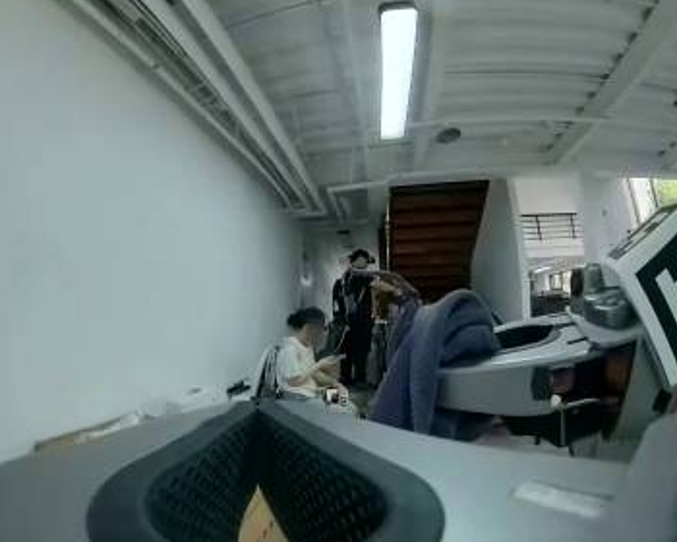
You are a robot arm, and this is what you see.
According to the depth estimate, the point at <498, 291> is 12.0 feet from the camera.
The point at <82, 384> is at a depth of 2.8 feet.
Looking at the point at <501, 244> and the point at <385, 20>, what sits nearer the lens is the point at <385, 20>.
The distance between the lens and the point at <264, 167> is 8.2 feet.
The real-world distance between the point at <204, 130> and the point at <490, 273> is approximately 12.2 feet.
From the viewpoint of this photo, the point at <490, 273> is 12.6 feet away.
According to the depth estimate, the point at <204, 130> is 5.9 feet from the camera.
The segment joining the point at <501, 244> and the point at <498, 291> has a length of 1.9 feet.
